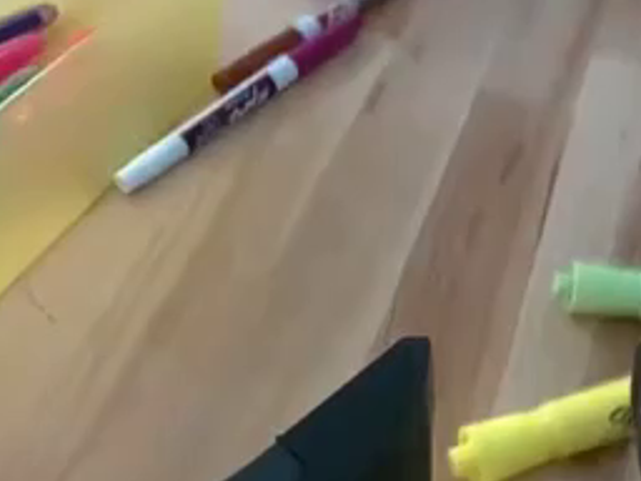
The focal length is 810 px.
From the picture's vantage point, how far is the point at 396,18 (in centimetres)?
38.5

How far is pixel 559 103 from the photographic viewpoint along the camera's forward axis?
1.129ft

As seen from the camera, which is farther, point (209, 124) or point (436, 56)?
point (436, 56)

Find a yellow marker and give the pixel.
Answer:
(619, 409)

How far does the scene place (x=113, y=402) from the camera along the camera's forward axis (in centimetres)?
25.8

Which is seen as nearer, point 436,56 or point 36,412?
point 36,412

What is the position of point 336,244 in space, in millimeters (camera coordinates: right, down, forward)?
(7, 1, 296)

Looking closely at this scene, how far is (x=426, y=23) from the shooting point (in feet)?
1.252

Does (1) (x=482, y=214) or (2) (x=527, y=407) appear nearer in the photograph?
(2) (x=527, y=407)

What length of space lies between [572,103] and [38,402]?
0.774 ft

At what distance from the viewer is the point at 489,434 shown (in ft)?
0.759

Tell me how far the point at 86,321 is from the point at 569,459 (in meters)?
0.159

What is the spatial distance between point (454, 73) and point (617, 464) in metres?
0.190

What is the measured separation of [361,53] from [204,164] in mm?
94

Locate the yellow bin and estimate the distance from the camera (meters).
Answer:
(143,11), 0.289 meters

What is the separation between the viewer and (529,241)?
11.54 inches

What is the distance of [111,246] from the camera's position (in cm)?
29.8

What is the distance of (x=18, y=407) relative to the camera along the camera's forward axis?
25.9cm

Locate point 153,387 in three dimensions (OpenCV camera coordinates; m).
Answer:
(-0.049, 0.045, 0.261)
